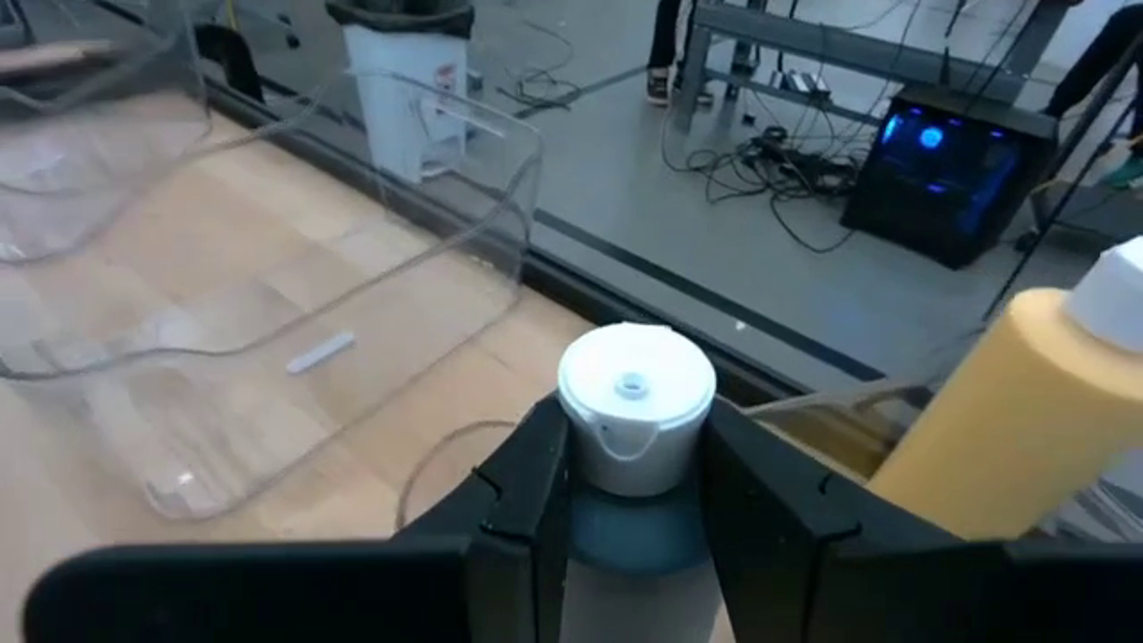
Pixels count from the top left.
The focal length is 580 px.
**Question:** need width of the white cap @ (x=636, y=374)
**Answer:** 2.4 cm

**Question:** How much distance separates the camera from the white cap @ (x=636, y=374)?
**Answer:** 10.0 cm

